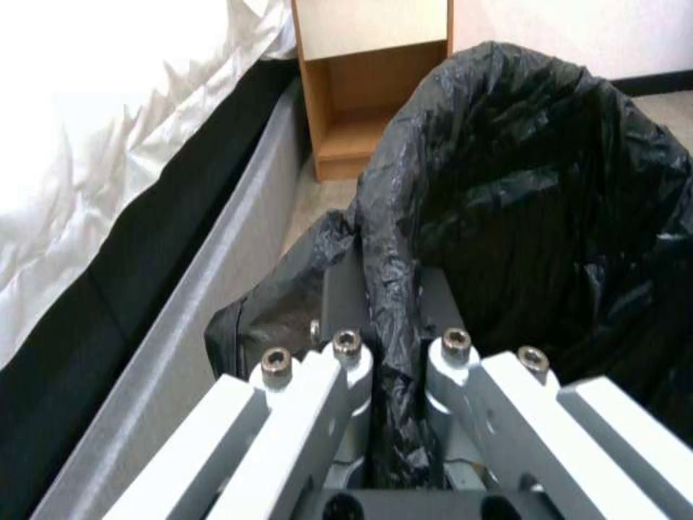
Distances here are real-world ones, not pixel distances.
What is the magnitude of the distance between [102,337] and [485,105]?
0.454 m

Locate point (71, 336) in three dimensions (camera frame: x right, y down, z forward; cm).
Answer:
(-29.4, 6.2, 37.5)

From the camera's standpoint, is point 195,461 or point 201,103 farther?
point 201,103

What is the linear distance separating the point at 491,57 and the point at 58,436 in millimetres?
466

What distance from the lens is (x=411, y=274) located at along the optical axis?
10.7cm

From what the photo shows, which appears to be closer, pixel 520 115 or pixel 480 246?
pixel 520 115

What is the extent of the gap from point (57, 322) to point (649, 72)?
1505mm

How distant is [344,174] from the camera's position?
1.065m

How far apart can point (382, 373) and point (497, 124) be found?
10.8cm

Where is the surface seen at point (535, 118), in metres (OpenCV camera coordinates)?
(0.086, -0.048, 0.158)

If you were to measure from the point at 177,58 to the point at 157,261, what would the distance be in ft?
0.690

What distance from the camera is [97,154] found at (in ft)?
1.099

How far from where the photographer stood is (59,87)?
30.5cm

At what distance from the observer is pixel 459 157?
0.506 ft

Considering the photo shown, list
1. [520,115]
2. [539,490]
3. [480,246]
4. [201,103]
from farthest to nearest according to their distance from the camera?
[201,103] > [480,246] > [520,115] > [539,490]

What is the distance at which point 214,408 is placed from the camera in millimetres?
78

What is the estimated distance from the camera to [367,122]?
3.808 feet

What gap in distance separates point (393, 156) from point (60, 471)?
443 millimetres

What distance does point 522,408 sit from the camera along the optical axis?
69 millimetres

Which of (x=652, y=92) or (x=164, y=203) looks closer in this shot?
(x=164, y=203)

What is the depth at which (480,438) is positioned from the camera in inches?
3.32

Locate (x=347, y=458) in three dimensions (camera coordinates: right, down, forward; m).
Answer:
(0.001, 0.041, 0.097)

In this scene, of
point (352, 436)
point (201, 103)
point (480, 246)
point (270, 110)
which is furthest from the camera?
point (270, 110)
